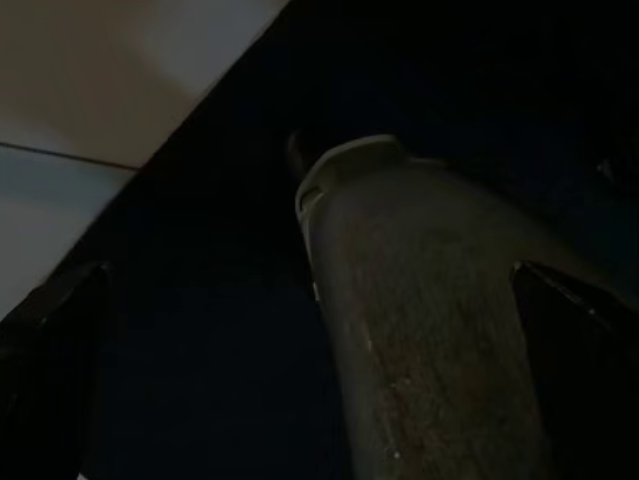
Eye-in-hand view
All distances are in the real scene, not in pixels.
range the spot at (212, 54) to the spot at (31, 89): 0.11 meters
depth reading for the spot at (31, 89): 0.38 meters
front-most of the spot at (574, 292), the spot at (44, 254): The spot at (574, 292)
